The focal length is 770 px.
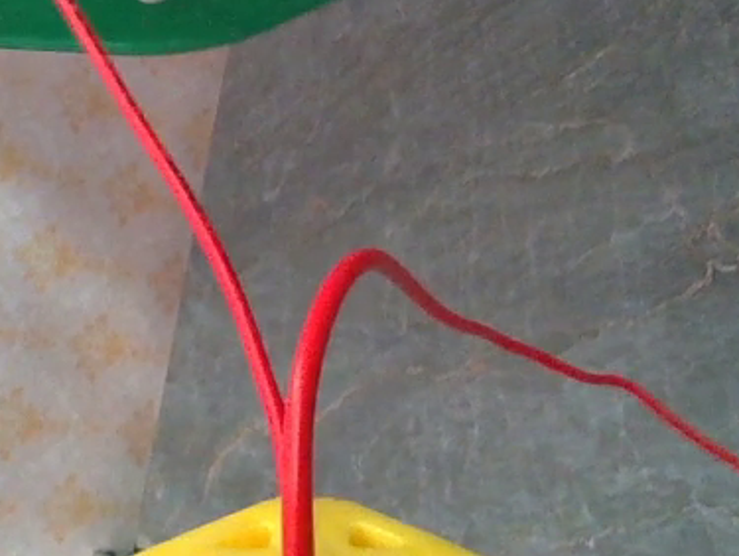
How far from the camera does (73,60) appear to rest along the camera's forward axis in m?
0.647

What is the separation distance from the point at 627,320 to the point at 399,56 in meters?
0.232

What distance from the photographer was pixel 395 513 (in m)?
0.414

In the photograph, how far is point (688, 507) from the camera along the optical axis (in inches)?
11.83

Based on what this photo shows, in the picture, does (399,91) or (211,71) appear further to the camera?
(211,71)

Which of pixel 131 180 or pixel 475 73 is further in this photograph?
pixel 131 180

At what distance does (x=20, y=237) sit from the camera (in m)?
0.627

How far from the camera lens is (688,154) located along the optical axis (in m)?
0.324

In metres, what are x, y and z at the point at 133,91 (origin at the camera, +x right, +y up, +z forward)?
(-0.216, 0.170, 0.684)

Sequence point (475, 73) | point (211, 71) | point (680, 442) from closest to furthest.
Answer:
point (680, 442)
point (475, 73)
point (211, 71)

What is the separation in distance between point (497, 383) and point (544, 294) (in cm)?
4.9

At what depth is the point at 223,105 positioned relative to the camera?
644 mm

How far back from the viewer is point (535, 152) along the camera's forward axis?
0.385m

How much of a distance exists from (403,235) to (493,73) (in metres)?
0.103

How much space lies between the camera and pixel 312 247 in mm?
513

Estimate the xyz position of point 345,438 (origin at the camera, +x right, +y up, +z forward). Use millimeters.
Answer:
(-14, -93, 454)

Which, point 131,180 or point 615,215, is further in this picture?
point 131,180

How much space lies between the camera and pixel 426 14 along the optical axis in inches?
18.30

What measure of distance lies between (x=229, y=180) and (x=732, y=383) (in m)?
0.421

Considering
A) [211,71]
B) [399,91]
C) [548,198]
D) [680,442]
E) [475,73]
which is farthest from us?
[211,71]

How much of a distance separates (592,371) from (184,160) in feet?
1.612

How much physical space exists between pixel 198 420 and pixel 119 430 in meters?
0.146

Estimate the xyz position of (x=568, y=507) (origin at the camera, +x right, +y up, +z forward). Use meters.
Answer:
(0.084, -0.098, 0.338)
